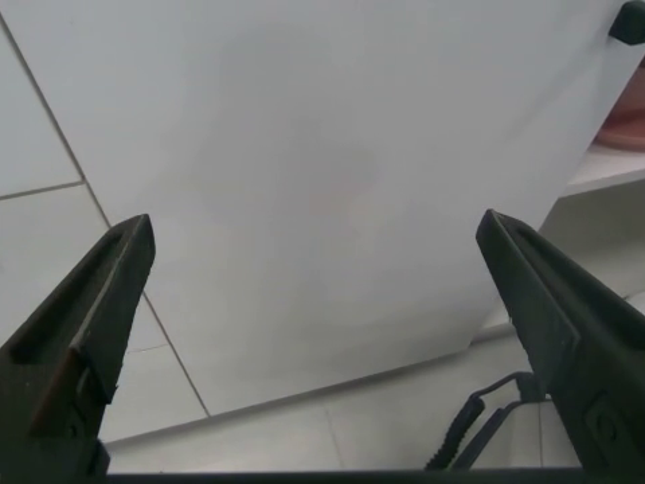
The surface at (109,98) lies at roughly 216 mm from the camera.
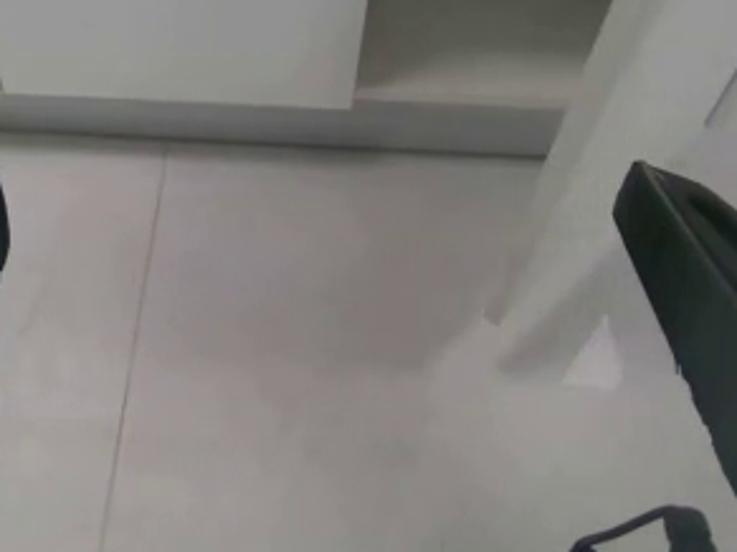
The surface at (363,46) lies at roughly 939 mm from the camera.
